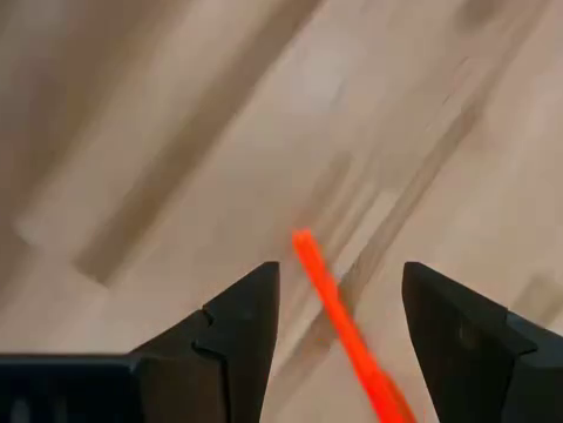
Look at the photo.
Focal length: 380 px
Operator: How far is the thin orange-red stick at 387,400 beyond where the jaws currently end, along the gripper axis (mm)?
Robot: 57 mm
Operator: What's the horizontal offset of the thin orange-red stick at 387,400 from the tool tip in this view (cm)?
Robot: 2.9 cm to the right
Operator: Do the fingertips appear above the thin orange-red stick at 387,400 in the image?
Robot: yes
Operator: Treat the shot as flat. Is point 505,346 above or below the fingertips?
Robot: below
